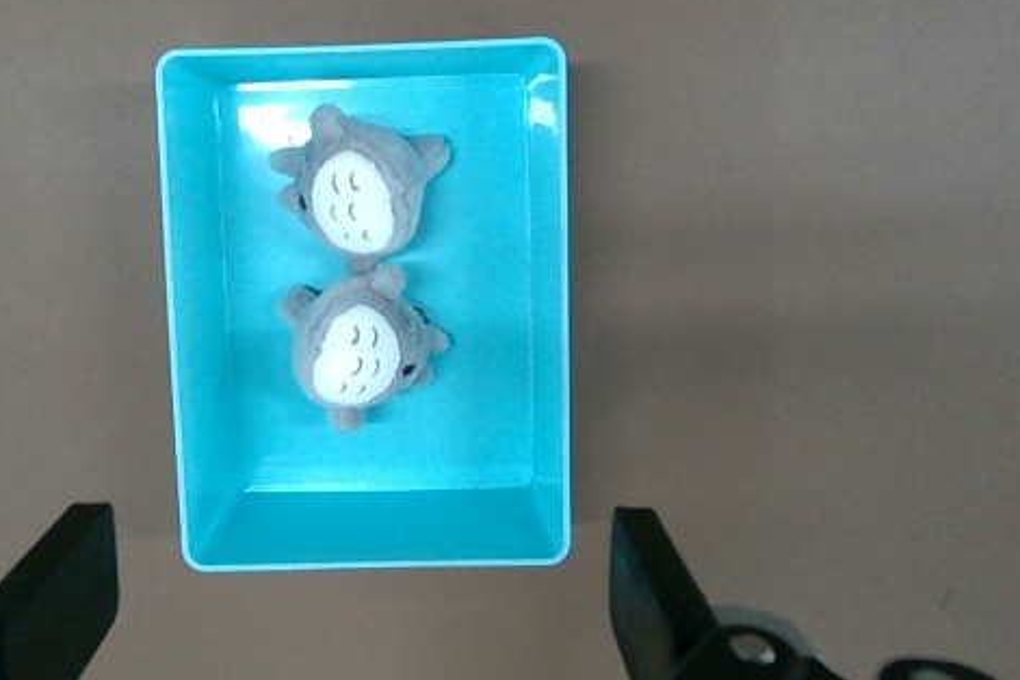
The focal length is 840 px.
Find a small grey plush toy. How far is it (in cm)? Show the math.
Position in the image: (362, 343)
Opposite edges: (297, 376), (409, 303)
Size in the image = sqrt((409 - 297)^2 + (376 - 303)^2) = 134 px
Real size: about 8.9 cm
Depth = focal length * real size / size in the image = 840 * 8.9 / 134 = 55.8 cm
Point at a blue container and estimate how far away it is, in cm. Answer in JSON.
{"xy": [449, 477], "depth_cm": 61.8}
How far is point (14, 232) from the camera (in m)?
0.61
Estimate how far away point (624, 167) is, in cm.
59.6
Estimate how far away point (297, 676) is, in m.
0.63
